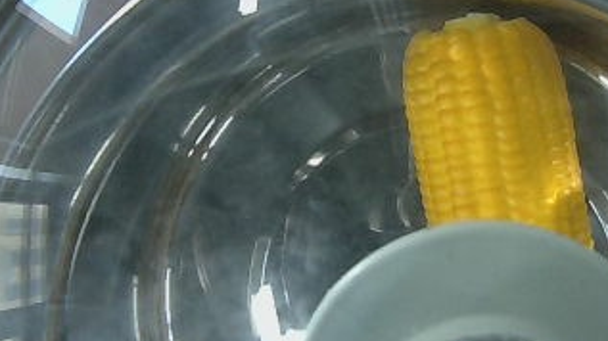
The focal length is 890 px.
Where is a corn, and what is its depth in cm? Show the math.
Position in the image: (488, 112)
Opposite edges: (412, 150), (573, 123)
Size in the image = √((573 − 412)² + (150 − 123)²) = 163 px
Real size ≈ 4.8 cm
Distance = focal length × real size / size in the image = 890 × 4.8 / 163 = 26.2 cm
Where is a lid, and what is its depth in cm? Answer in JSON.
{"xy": [165, 150], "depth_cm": 25.4}
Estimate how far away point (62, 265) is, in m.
0.24
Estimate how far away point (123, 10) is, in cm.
22.1
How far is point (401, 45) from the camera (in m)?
0.26
